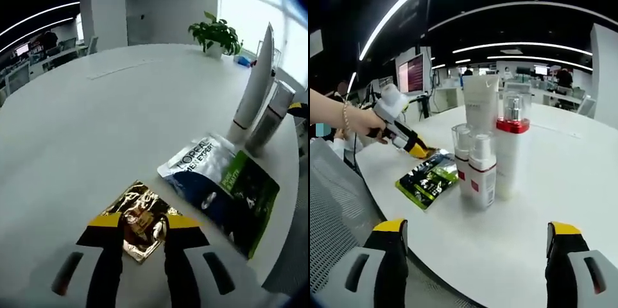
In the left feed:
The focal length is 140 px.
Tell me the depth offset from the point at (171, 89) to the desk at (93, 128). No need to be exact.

-9 cm

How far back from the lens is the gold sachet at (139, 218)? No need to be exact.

11 cm

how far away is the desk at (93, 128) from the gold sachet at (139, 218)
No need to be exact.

16 cm

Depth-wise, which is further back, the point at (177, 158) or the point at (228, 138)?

The point at (228, 138)

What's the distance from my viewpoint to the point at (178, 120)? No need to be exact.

22 cm

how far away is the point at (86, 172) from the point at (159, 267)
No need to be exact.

14 cm

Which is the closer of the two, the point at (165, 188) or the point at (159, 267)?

The point at (159, 267)

